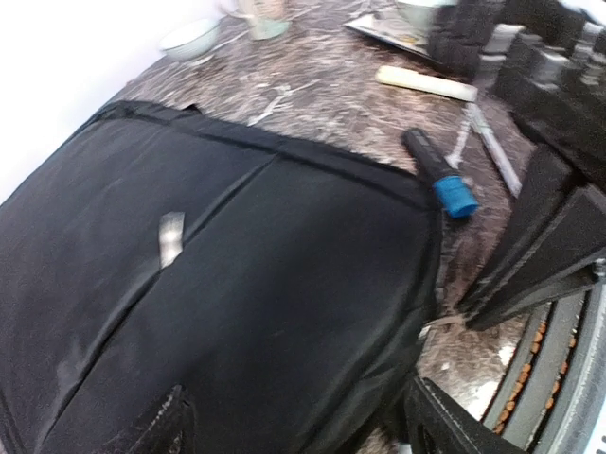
Would a small rightward shift of the gripper, as seen by the wrist camera, take it away from or toward the blue-capped marker at 440,175?
Answer: toward
If the image were rotated by two quarter turns, would the blue-capped marker at 440,175 sit on the left or right?
Answer: left
If objects were handed over in order from the top of the image to the bottom, which of the blue-capped marker at 440,175 or the cream stick at 426,83 would be handed over first?
Answer: the cream stick
